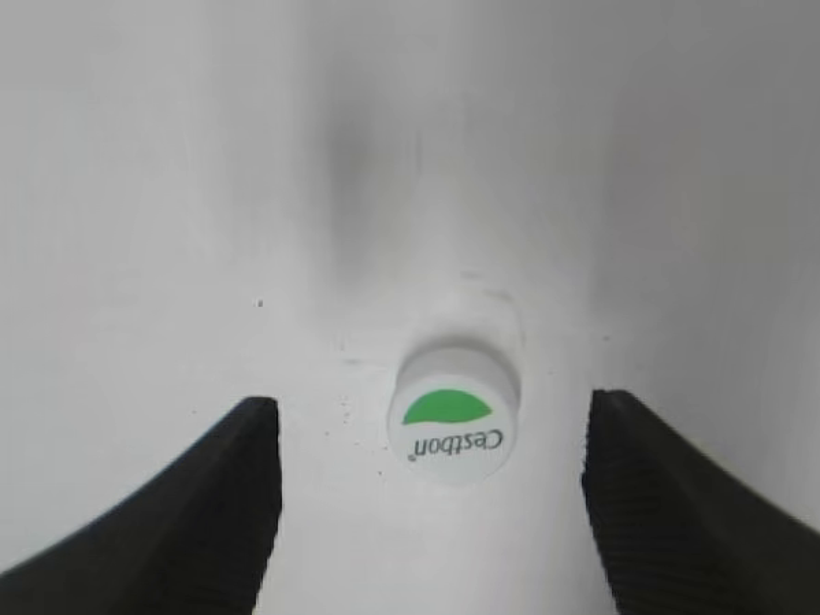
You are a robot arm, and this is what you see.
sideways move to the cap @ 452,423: right 0.5cm
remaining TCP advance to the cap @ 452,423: 3.0cm
